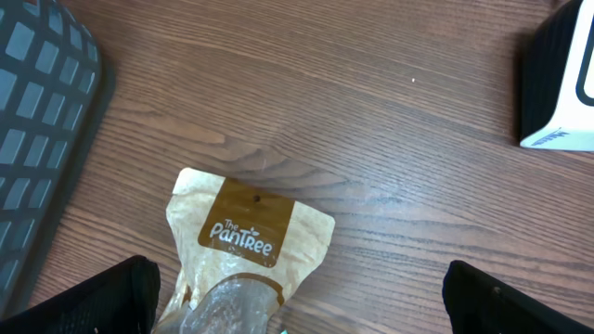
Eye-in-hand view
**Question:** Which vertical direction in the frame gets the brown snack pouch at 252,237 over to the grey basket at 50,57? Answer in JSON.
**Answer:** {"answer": "up"}

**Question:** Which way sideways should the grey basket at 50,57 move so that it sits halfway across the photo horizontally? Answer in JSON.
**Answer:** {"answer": "right"}

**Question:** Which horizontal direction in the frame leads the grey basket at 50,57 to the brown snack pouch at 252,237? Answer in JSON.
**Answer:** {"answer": "right"}

